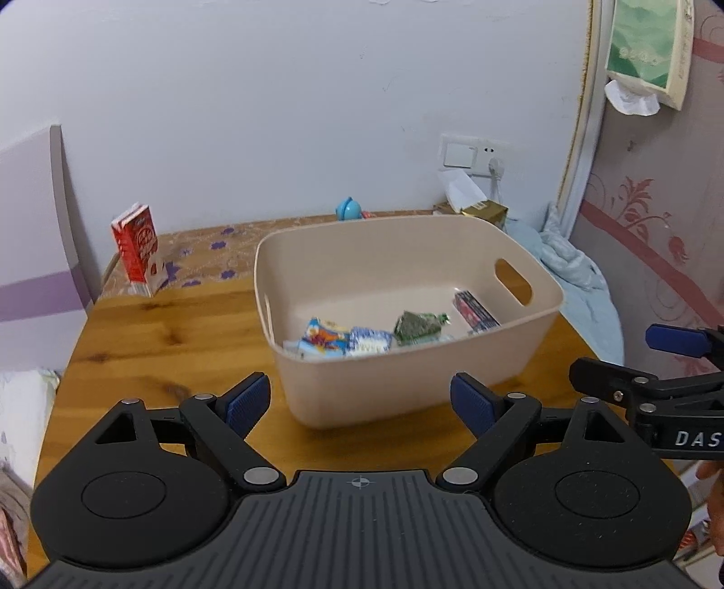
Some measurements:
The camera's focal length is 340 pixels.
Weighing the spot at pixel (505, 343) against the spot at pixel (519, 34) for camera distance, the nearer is the spot at pixel (505, 343).
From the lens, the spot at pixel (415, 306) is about 458 mm away.
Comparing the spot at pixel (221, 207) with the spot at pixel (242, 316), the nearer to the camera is the spot at pixel (242, 316).
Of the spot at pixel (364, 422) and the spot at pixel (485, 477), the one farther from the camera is the spot at pixel (364, 422).
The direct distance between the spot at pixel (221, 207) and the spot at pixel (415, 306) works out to 434 mm.
